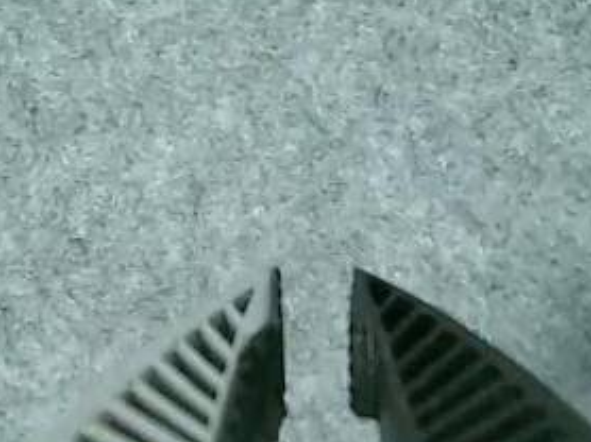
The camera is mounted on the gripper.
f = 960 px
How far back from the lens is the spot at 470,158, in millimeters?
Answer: 212mm
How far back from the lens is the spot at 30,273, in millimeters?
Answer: 229mm
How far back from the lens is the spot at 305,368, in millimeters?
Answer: 214mm
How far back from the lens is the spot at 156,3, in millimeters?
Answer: 231mm
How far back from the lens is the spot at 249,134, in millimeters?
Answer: 223mm
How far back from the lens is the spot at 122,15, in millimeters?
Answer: 232mm
